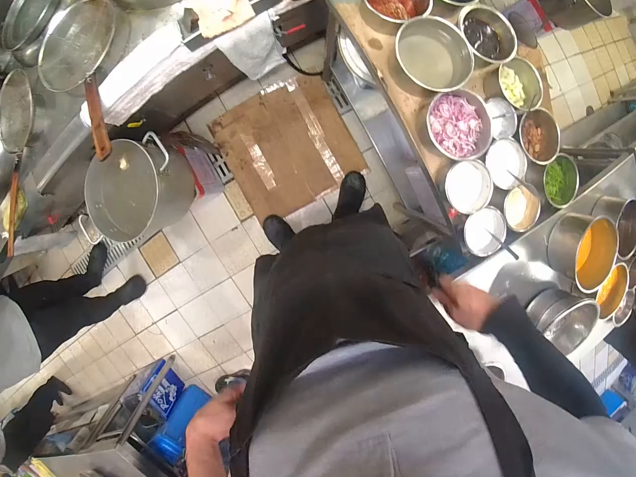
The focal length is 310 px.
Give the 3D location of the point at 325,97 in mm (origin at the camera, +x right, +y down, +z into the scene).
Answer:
(25, -656, 1335)

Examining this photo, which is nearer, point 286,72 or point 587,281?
point 587,281

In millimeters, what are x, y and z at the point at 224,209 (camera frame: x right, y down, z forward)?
(-450, -139, 1427)

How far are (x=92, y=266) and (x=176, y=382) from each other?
0.85m

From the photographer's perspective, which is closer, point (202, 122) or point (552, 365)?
point (552, 365)

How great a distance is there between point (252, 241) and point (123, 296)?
0.89 m

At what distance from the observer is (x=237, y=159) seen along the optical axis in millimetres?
1389

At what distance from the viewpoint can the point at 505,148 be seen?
655 millimetres

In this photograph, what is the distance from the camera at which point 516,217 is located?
67.1cm

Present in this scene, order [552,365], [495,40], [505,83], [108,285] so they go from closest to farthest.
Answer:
[552,365] < [495,40] < [505,83] < [108,285]

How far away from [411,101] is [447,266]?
1.879ft

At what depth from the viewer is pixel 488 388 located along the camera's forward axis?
211mm

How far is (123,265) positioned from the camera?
4.839 ft

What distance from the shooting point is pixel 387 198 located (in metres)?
1.42

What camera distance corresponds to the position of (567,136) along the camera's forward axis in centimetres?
121.4

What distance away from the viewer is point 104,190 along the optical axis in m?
0.85

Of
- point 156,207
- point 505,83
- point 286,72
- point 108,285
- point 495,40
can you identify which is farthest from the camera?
point 108,285

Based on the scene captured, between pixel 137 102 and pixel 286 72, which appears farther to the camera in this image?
pixel 286 72

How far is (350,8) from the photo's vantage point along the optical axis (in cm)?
58.6

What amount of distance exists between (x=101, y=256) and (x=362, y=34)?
1712mm

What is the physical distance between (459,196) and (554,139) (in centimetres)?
32.8

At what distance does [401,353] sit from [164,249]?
4.911ft

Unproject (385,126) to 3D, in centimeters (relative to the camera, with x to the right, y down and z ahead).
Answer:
(27.6, -46.6, 120.6)
